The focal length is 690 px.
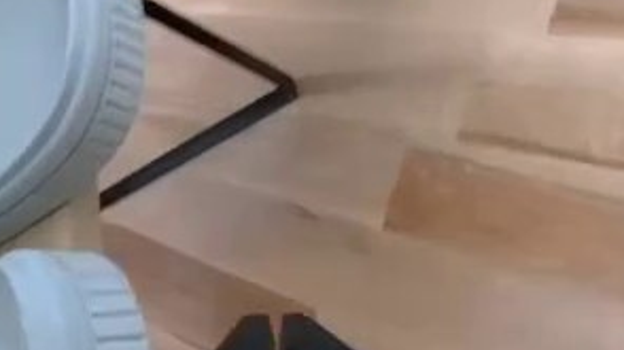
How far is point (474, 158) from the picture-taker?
294 mm

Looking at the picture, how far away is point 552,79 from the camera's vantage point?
28.5 cm

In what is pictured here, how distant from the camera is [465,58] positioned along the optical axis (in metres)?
0.308

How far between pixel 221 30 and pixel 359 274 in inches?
6.76

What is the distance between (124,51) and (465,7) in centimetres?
18.7

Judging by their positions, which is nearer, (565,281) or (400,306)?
(565,281)

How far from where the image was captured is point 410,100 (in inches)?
12.51

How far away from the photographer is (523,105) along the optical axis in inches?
11.36

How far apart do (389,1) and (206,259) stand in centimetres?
15.9

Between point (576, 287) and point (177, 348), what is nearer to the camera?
point (576, 287)

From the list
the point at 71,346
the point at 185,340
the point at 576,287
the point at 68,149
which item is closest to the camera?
the point at 71,346

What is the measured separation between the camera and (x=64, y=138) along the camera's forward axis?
0.163 meters

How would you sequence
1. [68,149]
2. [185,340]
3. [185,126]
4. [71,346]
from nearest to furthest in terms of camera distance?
[71,346] < [68,149] < [185,340] < [185,126]

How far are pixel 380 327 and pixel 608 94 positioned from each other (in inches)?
4.93

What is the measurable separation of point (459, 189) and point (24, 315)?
7.70 inches

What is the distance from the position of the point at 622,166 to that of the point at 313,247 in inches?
5.21

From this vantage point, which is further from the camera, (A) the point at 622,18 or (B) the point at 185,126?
(B) the point at 185,126

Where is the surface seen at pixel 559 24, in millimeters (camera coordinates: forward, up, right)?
(289, 58, 94)

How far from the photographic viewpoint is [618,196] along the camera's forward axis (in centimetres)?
26.1

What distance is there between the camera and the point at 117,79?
6.57 inches

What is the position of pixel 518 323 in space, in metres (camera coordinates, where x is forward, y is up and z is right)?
(0.268, -0.056, 0.076)

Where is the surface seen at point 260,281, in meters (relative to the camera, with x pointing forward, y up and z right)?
(0.341, -0.053, -0.027)

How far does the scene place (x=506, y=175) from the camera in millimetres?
285
